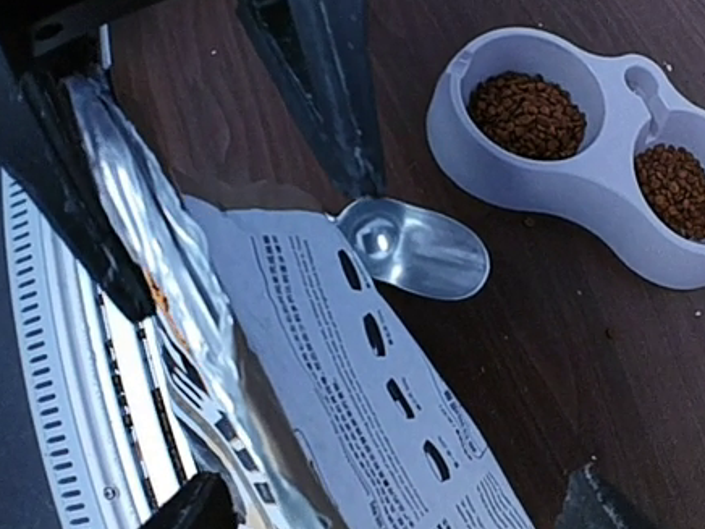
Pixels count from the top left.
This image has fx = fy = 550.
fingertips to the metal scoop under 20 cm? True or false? false
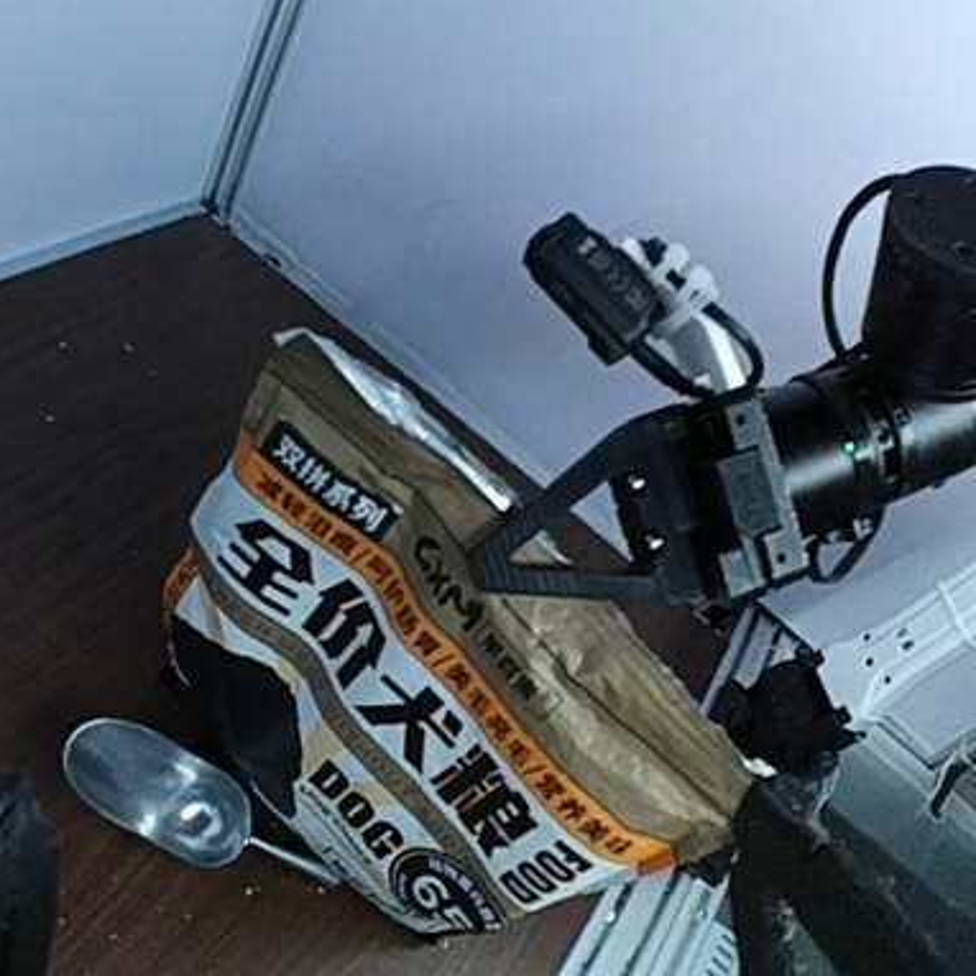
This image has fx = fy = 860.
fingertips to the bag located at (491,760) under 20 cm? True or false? false
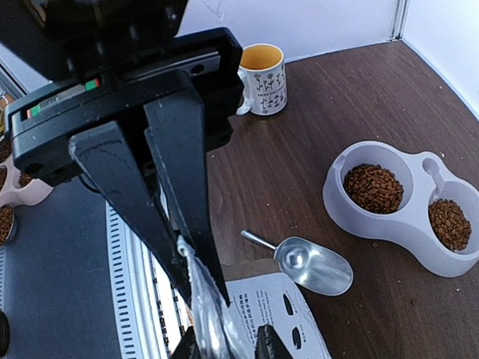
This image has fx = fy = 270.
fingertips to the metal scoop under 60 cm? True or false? true
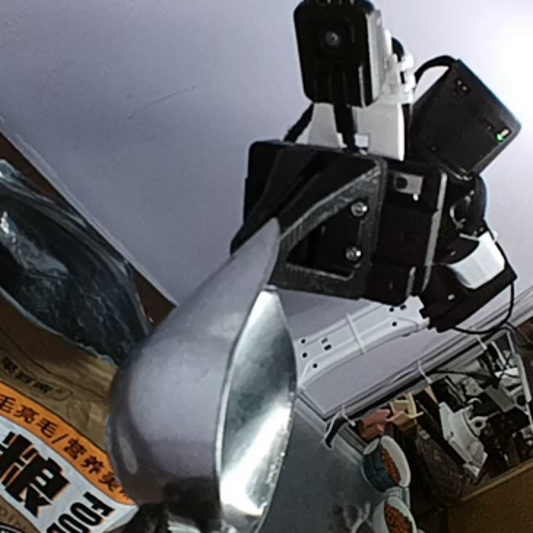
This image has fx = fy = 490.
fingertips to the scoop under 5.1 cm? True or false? true
